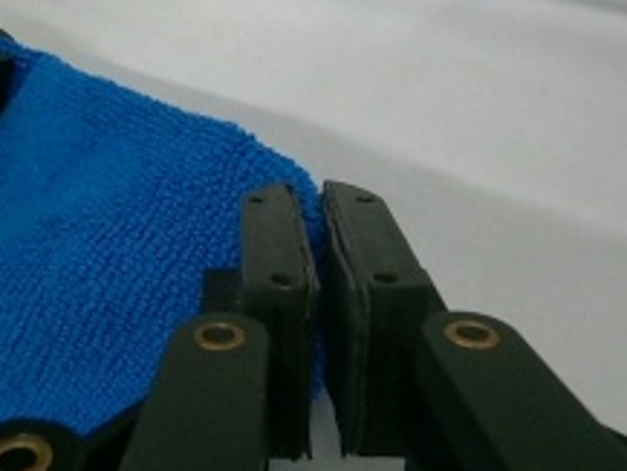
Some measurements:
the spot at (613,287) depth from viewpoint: 5 inches
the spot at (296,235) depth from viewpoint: 3 inches
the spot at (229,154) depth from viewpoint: 5 inches
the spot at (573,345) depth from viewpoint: 5 inches
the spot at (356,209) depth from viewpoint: 4 inches
